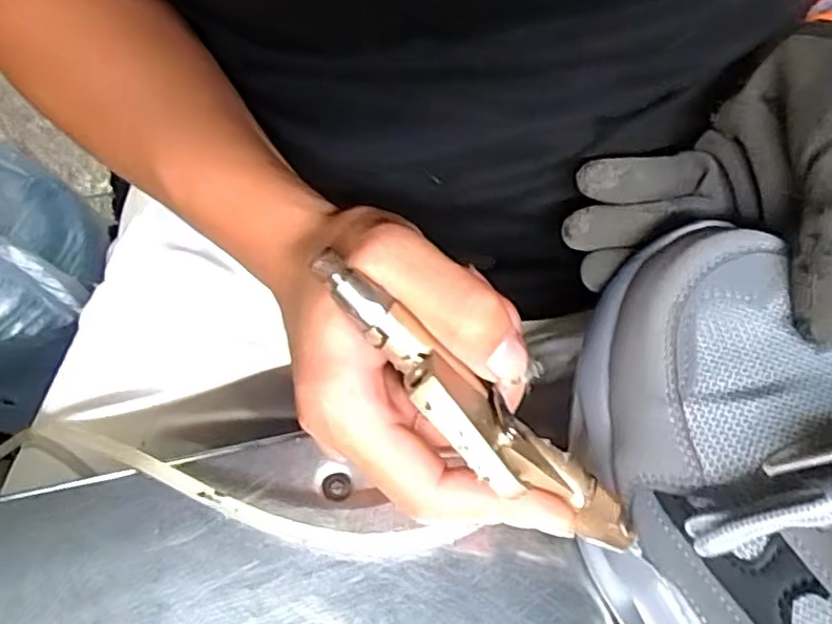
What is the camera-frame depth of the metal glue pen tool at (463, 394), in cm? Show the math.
Edge pixels: (312, 266), (629, 546)
Real span across the line of sight ~ 12.0 cm
Apparent span = sqrt((629 - 312)**2 + (546 - 266)**2) = 423 px
Focal length ~ 650 px
Distance = focal length * real span / apparent span = 650 * 12.0 / 423 = 18.4 cm
